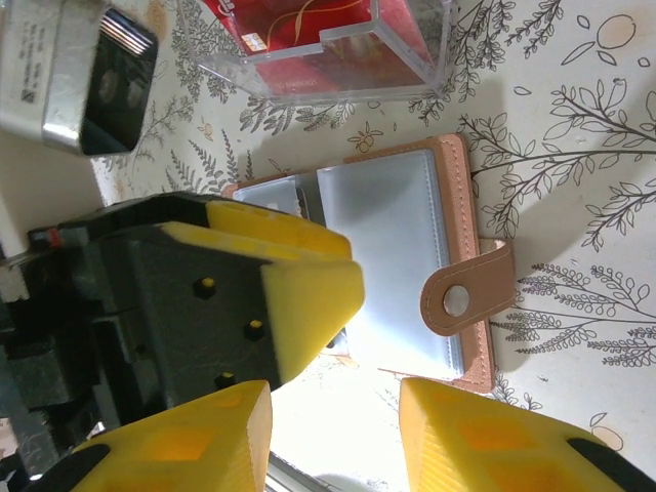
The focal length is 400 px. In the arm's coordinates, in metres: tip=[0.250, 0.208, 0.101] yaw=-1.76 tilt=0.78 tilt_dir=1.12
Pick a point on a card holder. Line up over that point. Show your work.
Card holder: at (467, 284)
Where the gripper would land: (429, 335)
Gap right in the image ≈ 0.005 m
Gap up in the image ≈ 0.014 m
Image right, in the arm's axes = (cos(yaw), sin(yaw)) = (cos(-1.76), sin(-1.76)) = (-0.188, -0.982)
Image up, in the arm's axes = (-sin(yaw), cos(yaw)) = (0.982, -0.188)
Move = gap right × image right + gap up × image up = 0.005 × (-0.188, -0.982) + 0.014 × (0.982, -0.188) = (0.013, -0.008) m
Goal = tip + move = (0.250, 0.208) + (0.013, -0.008) = (0.263, 0.200) m
Distance to move = √(0.013² + (-0.008)²) = 0.015 m
Lined up to begin with (within 0.02 m)? 0.015 < 0.02, so yes
